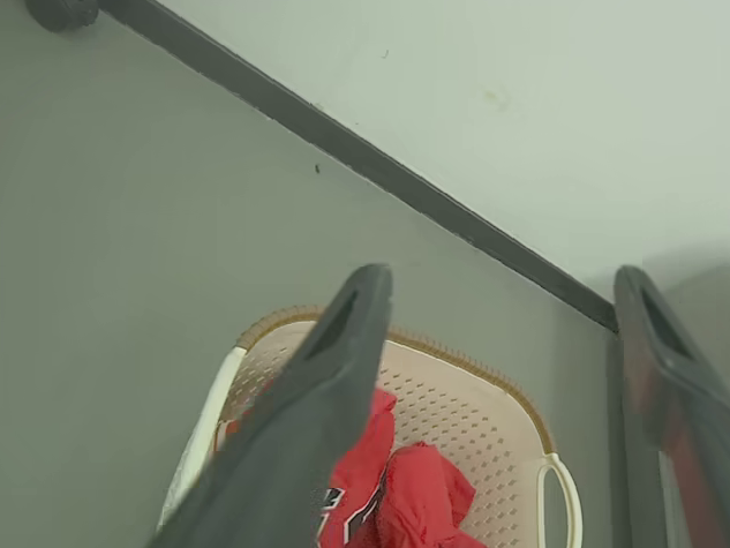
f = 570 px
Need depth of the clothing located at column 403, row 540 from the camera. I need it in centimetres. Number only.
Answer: 43.2
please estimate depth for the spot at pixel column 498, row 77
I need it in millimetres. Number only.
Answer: 619
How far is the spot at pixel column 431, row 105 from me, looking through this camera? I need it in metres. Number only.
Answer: 0.675
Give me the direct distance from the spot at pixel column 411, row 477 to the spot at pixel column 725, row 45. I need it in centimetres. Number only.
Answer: 52.3
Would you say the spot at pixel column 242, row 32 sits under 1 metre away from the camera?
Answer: yes
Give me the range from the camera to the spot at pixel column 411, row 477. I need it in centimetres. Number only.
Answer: 44.5
